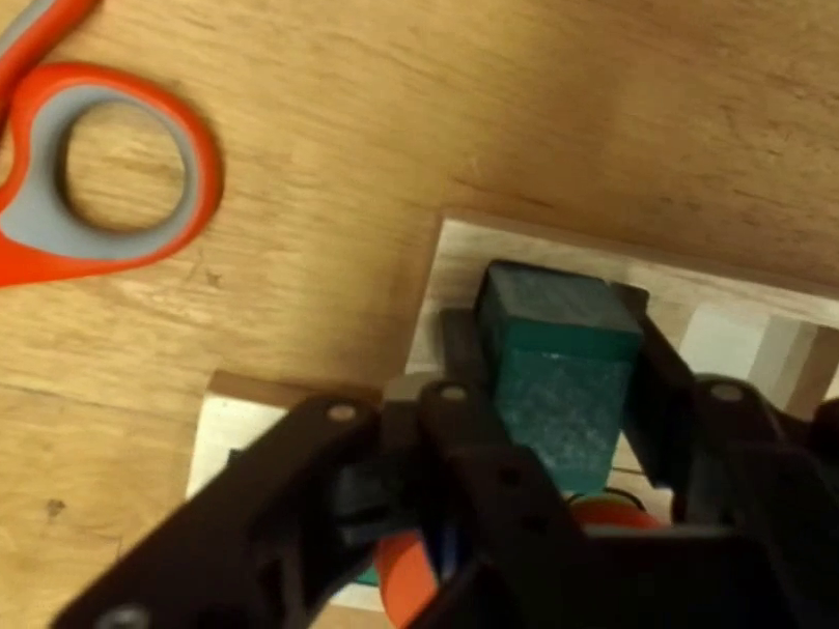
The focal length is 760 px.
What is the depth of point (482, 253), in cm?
16.9
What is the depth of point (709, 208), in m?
0.175
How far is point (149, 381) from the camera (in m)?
0.184
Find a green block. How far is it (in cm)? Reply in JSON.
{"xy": [565, 391], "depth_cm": 14.8}
